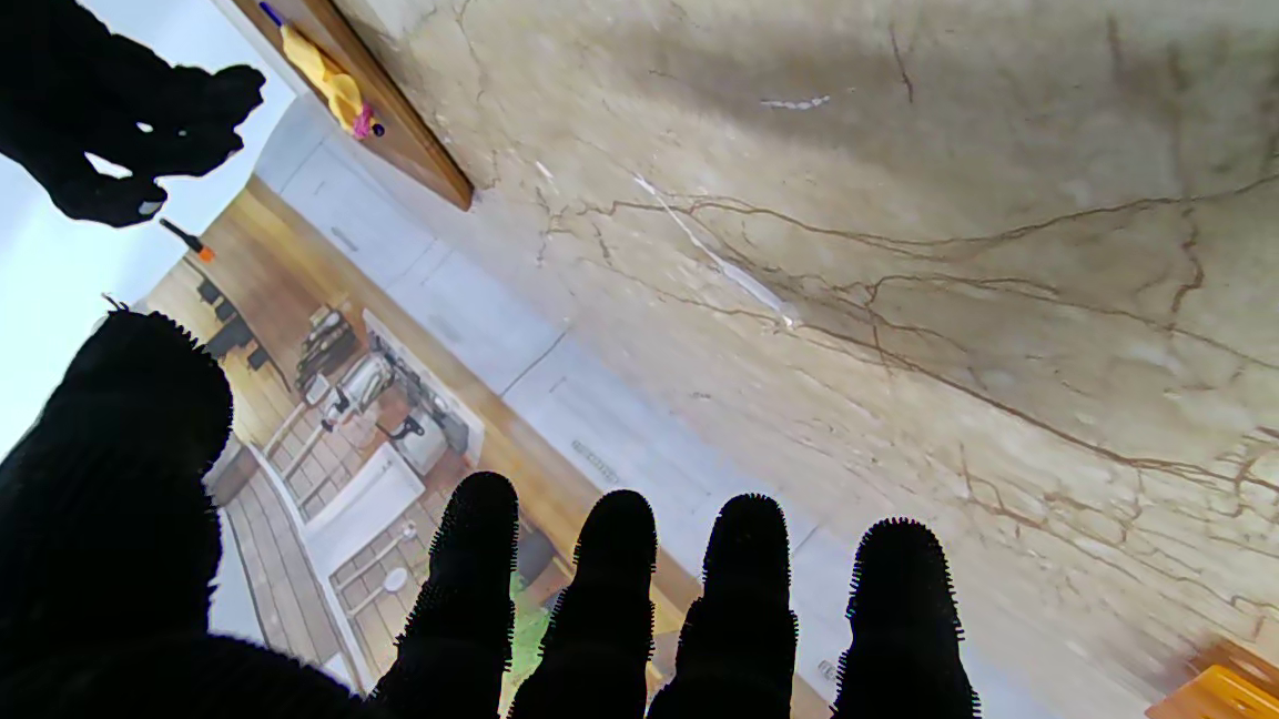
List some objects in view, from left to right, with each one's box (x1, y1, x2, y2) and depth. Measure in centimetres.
1. white cabinet: [254, 94, 338, 195]; 119.4 cm
2. white cabinet: [282, 144, 434, 287]; 105.5 cm
3. white cabinet: [387, 242, 560, 394]; 87.9 cm
4. white cabinet: [504, 336, 761, 576]; 71.0 cm

